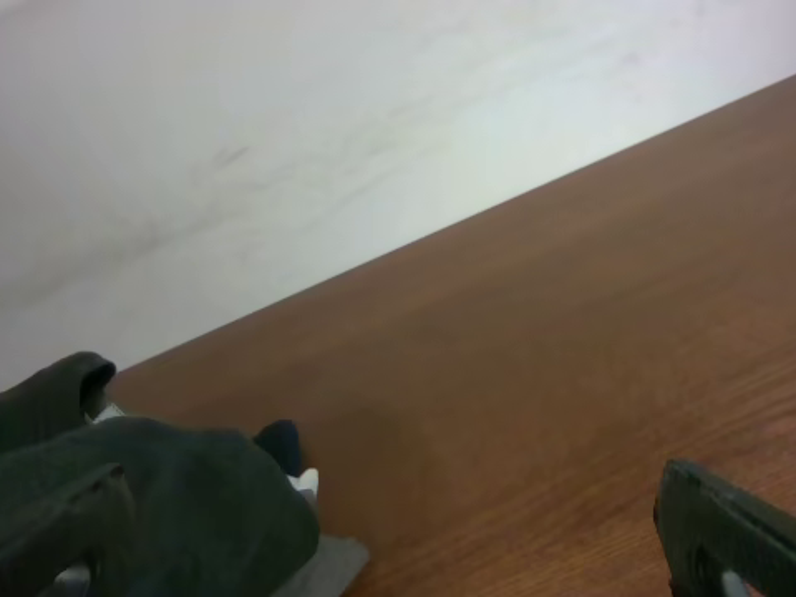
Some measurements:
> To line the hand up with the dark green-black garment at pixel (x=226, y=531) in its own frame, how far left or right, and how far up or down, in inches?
left 2.6 in / down 3.8 in
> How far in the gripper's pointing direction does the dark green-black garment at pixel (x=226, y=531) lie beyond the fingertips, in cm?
7.4 cm
